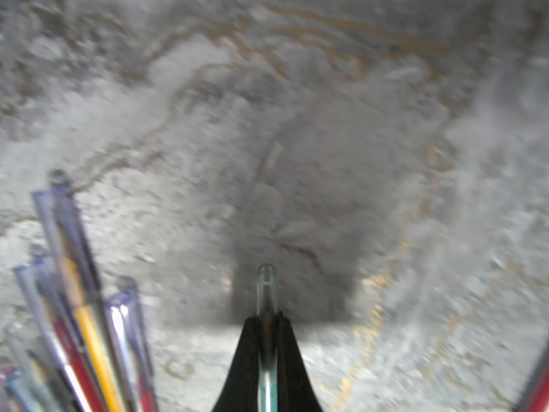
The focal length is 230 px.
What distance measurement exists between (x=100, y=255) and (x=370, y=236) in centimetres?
11.0

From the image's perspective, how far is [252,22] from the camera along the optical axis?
0.07m

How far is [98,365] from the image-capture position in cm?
10.7

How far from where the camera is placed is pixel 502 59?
69 millimetres

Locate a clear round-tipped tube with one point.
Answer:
(265, 282)

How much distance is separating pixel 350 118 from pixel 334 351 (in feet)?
0.29

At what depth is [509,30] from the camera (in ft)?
0.22

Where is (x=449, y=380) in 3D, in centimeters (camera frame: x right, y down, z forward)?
(7.3, 6.8, 9.8)

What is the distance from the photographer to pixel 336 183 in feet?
0.27

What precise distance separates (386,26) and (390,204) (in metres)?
0.05

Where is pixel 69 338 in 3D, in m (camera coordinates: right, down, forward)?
(-0.096, 0.058, 0.109)

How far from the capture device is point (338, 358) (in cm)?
10.0

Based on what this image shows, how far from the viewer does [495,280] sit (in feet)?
0.28

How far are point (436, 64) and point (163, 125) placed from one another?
92mm

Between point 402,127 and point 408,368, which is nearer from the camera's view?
point 402,127

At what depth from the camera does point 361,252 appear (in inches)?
3.44

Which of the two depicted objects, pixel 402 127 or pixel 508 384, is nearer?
pixel 402 127
